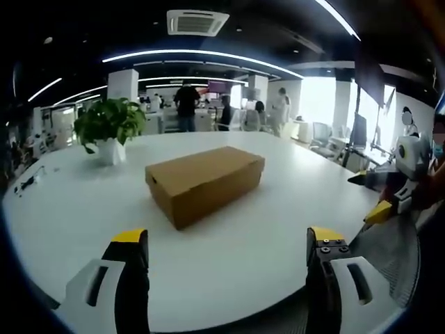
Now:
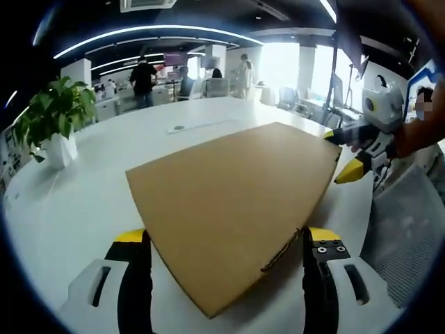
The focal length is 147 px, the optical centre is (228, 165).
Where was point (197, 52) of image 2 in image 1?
[241, 80]
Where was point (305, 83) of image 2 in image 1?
[341, 120]
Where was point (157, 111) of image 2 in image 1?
[198, 137]
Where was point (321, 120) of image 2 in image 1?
[343, 161]
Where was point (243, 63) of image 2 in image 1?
[282, 98]
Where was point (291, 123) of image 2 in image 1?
[308, 162]
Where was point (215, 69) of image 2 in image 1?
[258, 102]
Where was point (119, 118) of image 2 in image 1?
[163, 136]
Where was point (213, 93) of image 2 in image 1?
[252, 124]
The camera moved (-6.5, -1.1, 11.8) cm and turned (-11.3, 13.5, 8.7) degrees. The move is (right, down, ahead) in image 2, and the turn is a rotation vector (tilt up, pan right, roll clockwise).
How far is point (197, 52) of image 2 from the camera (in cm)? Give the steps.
Match in image 1: (241, 80)
Lens distortion: too large to triangulate
Depth by eye ≈ 516.5 cm
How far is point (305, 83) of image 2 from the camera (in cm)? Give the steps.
Match in image 1: (341, 120)
Lens distortion: too large to triangulate
Depth by eye ≈ 377.2 cm
